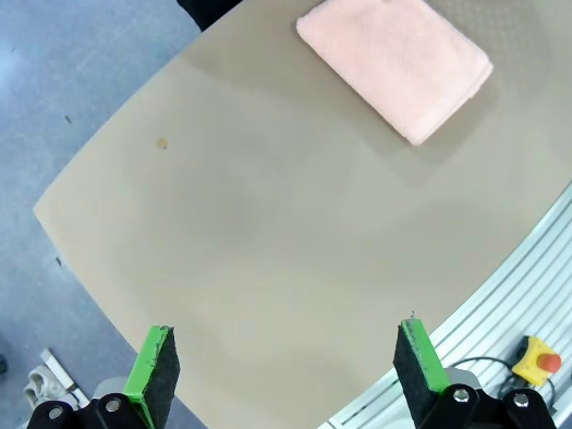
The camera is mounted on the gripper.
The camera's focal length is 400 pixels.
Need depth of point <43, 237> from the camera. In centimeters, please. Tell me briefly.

The camera sees point <43, 237> at a depth of 150.5 cm.

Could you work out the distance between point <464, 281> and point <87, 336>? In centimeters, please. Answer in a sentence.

A string stretched from point <464, 281> to point <87, 336> would measure 150.2 cm.

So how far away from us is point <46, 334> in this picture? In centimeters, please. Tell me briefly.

The camera sees point <46, 334> at a depth of 148.5 cm.

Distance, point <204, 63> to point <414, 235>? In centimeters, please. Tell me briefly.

The distance of point <204, 63> from point <414, 235> is about 42.6 cm.

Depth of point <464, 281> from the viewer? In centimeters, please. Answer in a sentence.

The distance between the camera and point <464, 281> comes out to 56.2 cm.

